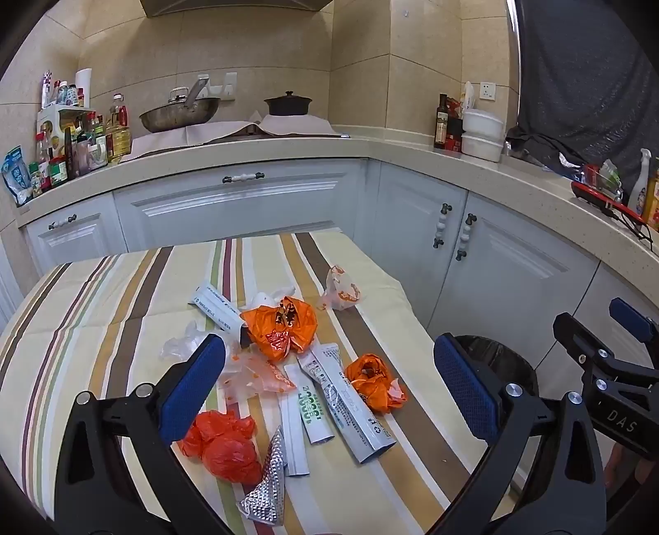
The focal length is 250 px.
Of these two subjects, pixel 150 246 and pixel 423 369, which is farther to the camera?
pixel 150 246

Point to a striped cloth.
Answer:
(103, 313)

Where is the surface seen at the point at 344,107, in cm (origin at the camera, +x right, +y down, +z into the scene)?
(6.6, -74.1, 102.0)

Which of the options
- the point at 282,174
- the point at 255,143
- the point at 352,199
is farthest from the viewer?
the point at 352,199

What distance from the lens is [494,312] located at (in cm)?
49.1

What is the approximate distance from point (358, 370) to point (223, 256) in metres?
0.320

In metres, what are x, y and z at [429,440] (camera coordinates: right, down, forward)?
(0.084, 0.149, 0.167)

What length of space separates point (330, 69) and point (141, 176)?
3.532 feet

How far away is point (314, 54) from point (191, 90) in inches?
32.33

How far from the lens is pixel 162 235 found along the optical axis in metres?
0.606

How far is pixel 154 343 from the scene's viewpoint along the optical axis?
238 mm

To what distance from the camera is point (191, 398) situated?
0.073m

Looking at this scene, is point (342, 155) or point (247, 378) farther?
point (342, 155)

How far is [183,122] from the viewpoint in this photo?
24.70 inches

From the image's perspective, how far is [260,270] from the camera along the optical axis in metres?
0.388

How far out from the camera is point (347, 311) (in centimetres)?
31.4

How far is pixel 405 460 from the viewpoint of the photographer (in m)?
0.153

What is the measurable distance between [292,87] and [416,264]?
3.380ft
